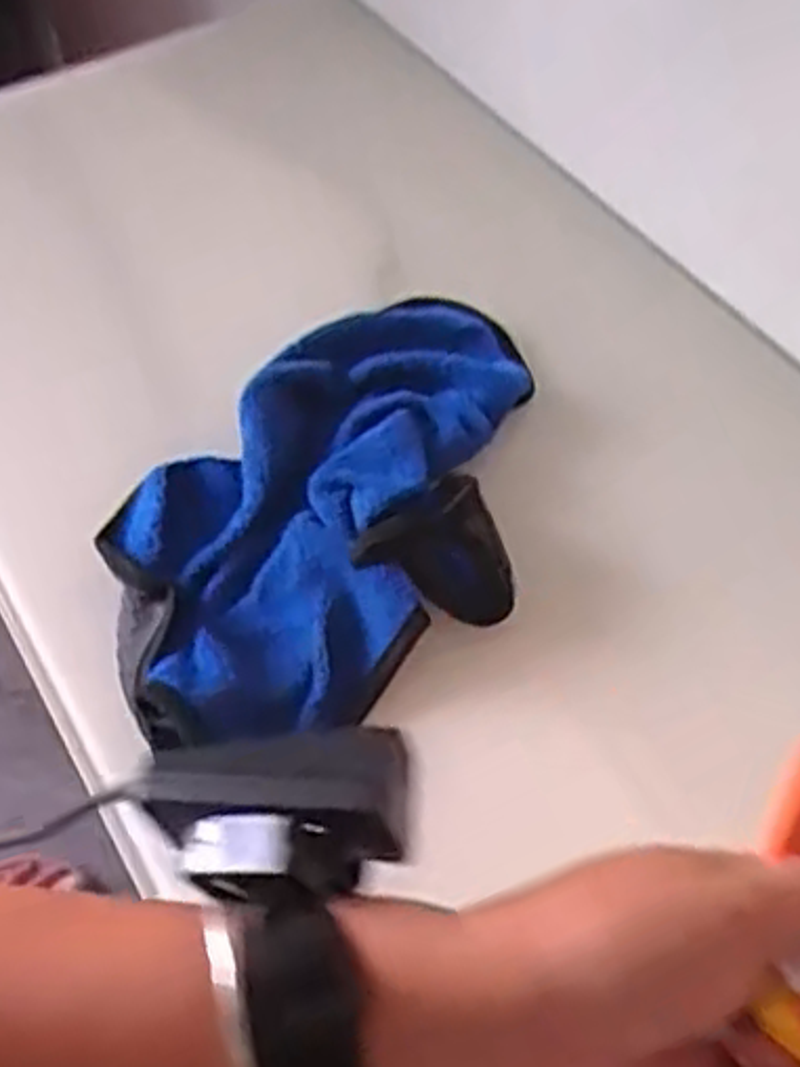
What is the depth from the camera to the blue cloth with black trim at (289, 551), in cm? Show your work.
Opposite edges: (119, 676), (534, 386)
Real span parallel to the image plane ≈ 20.1 cm
Span in pixels = √((534 − 119)² + (676 − 386)²) = 506 px
Focal length ≈ 1170 px
Depth = focal length × real span ÷ span in pixels = 1170 × 20.1 ÷ 506 = 46.5 cm
